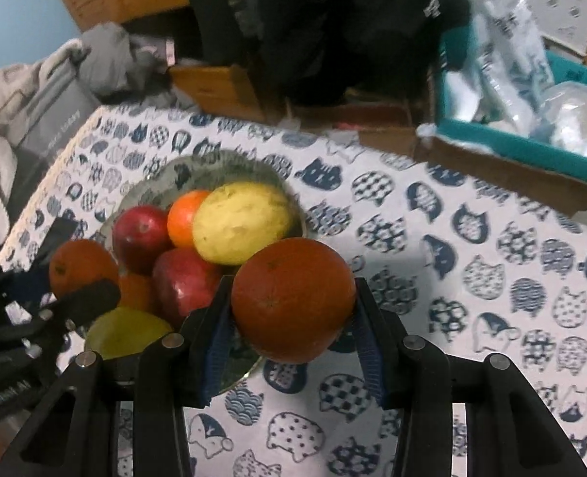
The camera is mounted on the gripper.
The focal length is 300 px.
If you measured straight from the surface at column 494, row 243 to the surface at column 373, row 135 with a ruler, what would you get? roughly 42 centimetres
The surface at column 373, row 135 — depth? 58 centimetres, roughly.
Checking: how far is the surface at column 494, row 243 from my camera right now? The camera is 22 centimetres from the surface at column 494, row 243.
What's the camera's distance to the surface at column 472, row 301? Estimated at 21 centimetres.
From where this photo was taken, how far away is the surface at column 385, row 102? Roughly 63 centimetres from the viewpoint.
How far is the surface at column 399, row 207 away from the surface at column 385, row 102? Around 49 centimetres, point to point.
